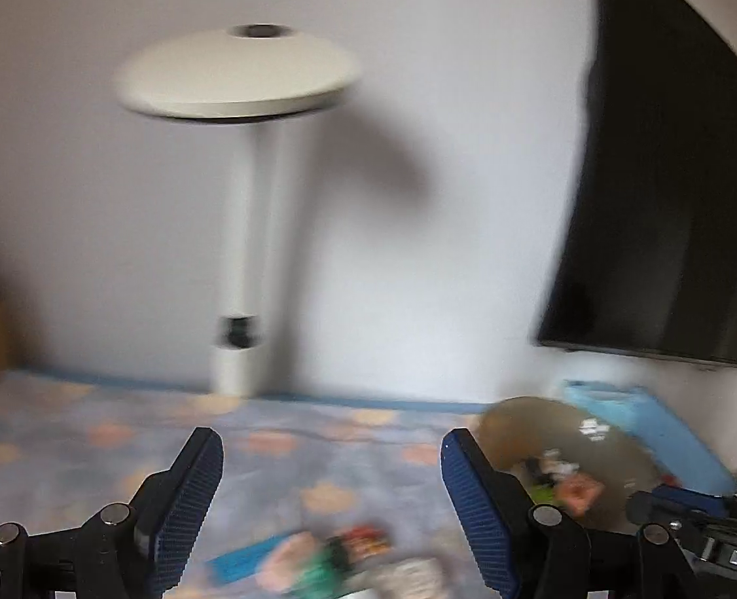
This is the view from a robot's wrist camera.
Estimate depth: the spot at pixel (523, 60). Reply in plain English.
I'd say 402 mm.
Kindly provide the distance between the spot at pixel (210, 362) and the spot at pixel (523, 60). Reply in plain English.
Around 554 mm.
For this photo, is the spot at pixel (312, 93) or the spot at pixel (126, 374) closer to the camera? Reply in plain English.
The spot at pixel (312, 93) is in front.
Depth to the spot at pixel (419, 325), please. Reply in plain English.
About 521 mm from the camera.
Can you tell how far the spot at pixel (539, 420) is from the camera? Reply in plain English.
I'd say 488 mm.
